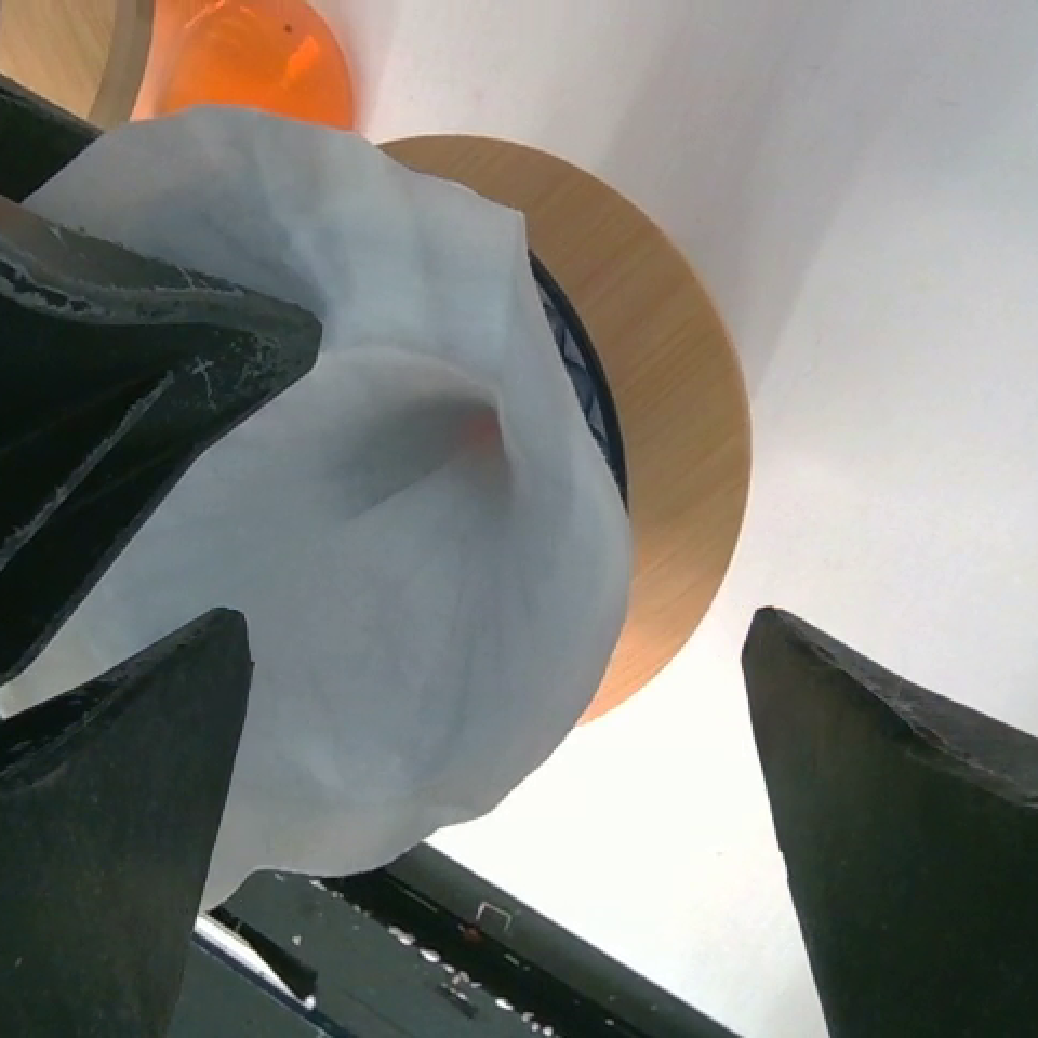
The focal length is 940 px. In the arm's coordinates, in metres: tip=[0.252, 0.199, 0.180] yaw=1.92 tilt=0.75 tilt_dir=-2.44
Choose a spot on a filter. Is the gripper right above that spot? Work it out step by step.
Filter: pixel (383, 498)
Spot straight below the gripper: (663, 473)
Offset right in the image ≈ -0.029 m
Offset up in the image ≈ 0.016 m, after correcting for the viewing angle (in raw pixels, the point is below the landing spot)
Image right, in the arm's axes = (cos(yaw), sin(yaw)) = (cos(1.92), sin(1.92)) = (-0.342, 0.940)
Image up, in the arm's axes = (-sin(yaw), cos(yaw)) = (-0.940, -0.342)
Move = offset right × image right + offset up × image up = -0.029 × (-0.342, 0.940) + 0.016 × (-0.940, -0.342) = (-0.005, -0.033) m
Goal = tip + move = (0.252, 0.199) + (-0.005, -0.033) = (0.247, 0.166) m
Length of the move = √((-0.005)² + (-0.033)²) = 0.033 m
Lined up (within 0.02 m)? 0.033 ≥ 0.02, so no
